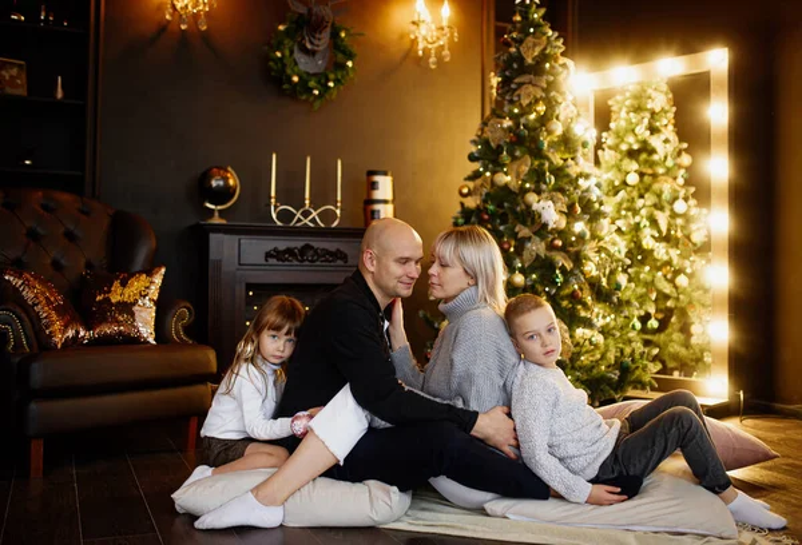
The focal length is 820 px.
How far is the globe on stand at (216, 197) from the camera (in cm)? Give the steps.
Opposite edges: (219, 165), (219, 222)
Actual size ≈ 36.0 cm
Size in the image = 222 - 165 = 57 px
Distance from the camera = focal length · actual size / size in the image = 820 · 36.0 / 57 = 517.9 cm
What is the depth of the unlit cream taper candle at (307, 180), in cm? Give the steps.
Opposite edges: (307, 155), (307, 206)
Actual size ≈ 33.9 cm
Size in the image = 206 - 155 = 51 px
Distance from the camera = focal length · actual size / size in the image = 820 · 33.9 / 51 = 545.1 cm
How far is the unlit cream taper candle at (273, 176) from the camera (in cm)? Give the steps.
Opposite edges: (274, 152), (272, 201)
Actual size ≈ 32.7 cm
Size in the image = √((274 - 272)² + (201 - 152)²) = 49 px
Distance from the camera = focal length · actual size / size in the image = 820 · 32.7 / 49 = 547.2 cm
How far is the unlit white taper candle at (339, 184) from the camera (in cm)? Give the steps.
Opposite edges: (339, 158), (339, 204)
Actual size ≈ 31.5 cm
Size in the image = 204 - 158 = 46 px
Distance from the camera = focal length · actual size / size in the image = 820 · 31.5 / 46 = 561.5 cm
